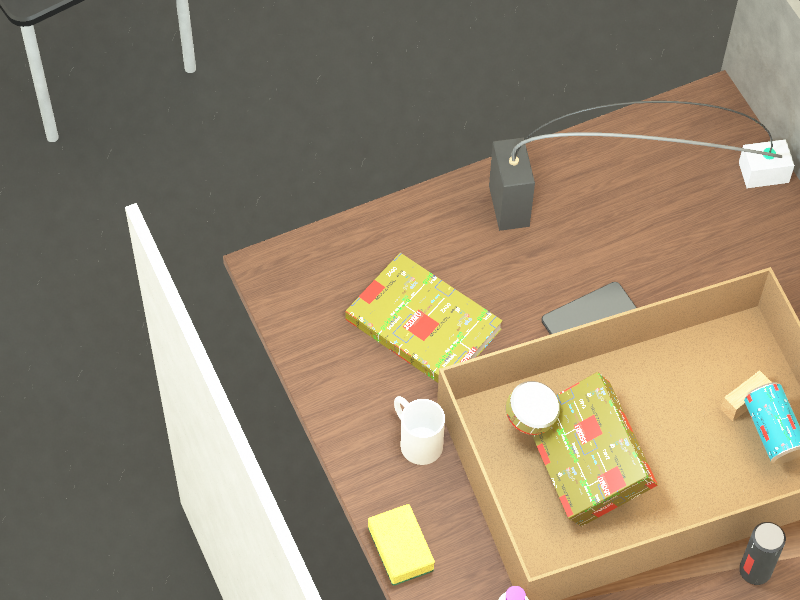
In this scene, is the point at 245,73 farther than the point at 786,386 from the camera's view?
Yes

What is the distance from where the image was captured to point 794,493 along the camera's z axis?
3169 millimetres

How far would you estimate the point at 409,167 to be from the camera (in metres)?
4.732

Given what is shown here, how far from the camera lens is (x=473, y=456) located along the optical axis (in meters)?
3.215

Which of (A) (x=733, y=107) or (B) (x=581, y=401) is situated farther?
(A) (x=733, y=107)

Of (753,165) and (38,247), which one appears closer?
(753,165)

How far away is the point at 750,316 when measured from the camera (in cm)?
347.5

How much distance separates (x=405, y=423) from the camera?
3.306m

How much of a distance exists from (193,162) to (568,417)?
1.727 metres

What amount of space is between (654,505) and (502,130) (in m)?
1.690

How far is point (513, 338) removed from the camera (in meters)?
3.450

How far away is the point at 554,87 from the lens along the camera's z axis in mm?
4860

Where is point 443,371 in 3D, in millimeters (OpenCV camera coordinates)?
(71, 117, 3277)

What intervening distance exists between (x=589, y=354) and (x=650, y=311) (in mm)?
134

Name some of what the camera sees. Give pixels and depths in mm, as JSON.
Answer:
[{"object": "can", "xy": [532, 407], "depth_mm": 3244}, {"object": "box", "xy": [593, 452], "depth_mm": 3234}]

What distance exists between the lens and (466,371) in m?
3.309

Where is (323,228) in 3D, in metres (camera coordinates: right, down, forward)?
(-0.136, -0.128, 3.563)

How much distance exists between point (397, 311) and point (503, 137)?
1.423 metres
